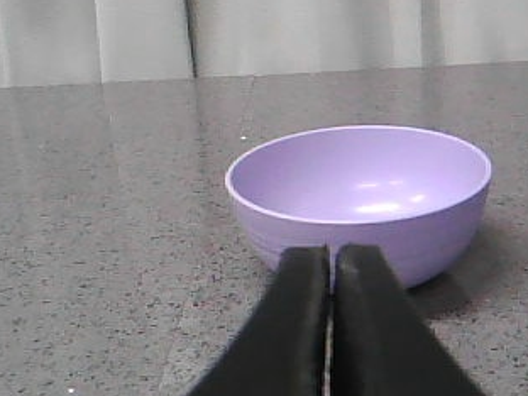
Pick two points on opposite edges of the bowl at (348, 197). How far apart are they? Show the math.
True size: about 12.6 cm
Edges: (226, 181), (481, 216)
Size in the image = sqrt((481 - 226)^2 + (216 - 181)^2) = 257 px
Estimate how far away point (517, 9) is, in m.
0.859
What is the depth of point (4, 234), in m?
0.514
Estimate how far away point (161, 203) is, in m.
0.544
